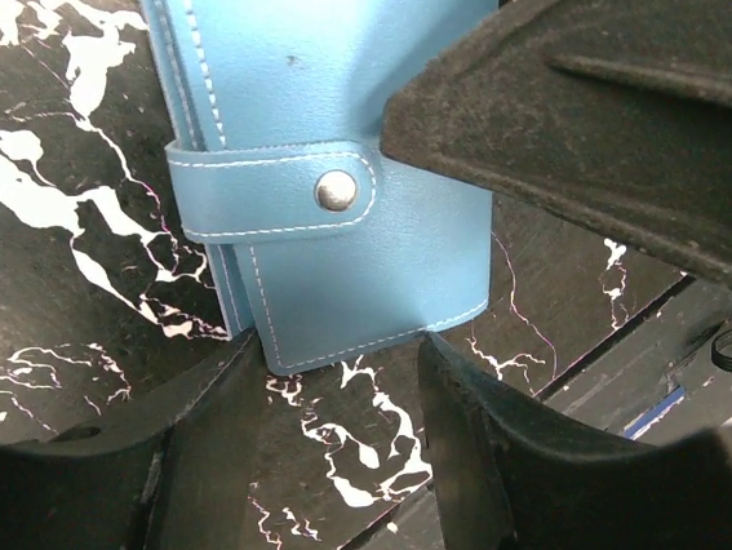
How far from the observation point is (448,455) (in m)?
0.10

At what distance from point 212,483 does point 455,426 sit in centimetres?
4.6

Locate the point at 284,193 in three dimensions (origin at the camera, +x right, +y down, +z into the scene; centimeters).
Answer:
(-1.8, -1.8, 11.2)

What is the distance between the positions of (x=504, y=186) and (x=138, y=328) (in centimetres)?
10.2

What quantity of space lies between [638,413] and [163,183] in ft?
0.82

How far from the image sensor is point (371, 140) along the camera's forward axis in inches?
4.52

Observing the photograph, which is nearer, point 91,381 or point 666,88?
point 666,88

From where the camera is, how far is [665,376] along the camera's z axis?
0.25 meters

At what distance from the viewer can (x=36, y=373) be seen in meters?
0.13

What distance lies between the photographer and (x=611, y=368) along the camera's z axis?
0.23 m

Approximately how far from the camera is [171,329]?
0.14m

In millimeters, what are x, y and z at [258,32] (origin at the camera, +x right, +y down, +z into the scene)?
(-21, -48, 99)

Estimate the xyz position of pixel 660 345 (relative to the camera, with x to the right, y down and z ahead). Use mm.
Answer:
(139, 33, 242)

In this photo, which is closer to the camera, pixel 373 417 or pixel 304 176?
pixel 304 176

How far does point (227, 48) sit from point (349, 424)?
13.1 cm

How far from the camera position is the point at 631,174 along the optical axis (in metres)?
0.08

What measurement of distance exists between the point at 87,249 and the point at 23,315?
2.3 centimetres

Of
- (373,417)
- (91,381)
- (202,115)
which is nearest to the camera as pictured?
(202,115)

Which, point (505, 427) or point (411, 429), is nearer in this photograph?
point (505, 427)

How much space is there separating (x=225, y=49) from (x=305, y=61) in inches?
0.64

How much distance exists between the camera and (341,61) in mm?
106

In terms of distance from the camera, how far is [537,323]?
199 millimetres

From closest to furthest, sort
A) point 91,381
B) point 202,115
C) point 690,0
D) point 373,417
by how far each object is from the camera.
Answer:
point 690,0
point 202,115
point 91,381
point 373,417
